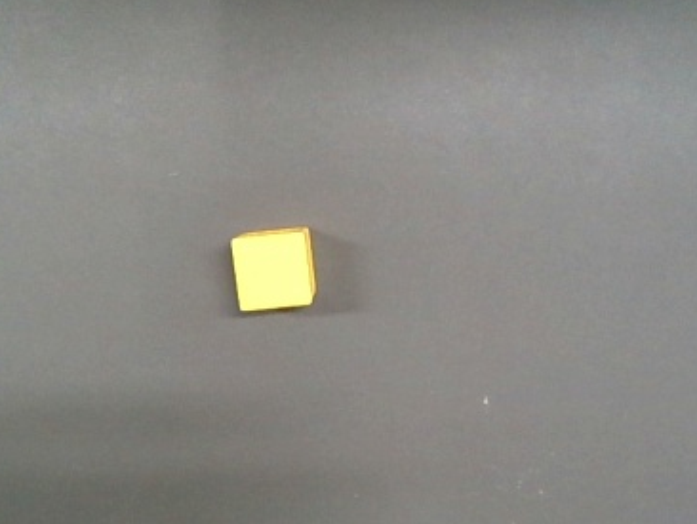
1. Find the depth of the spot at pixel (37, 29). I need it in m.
0.532 m
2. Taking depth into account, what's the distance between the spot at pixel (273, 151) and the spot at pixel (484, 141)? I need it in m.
0.152 m
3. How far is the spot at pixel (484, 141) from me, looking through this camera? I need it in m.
0.539 m
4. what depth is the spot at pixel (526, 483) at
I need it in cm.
56.2 cm
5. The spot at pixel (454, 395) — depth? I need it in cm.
55.6 cm
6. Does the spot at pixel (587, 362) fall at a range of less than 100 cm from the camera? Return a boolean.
true
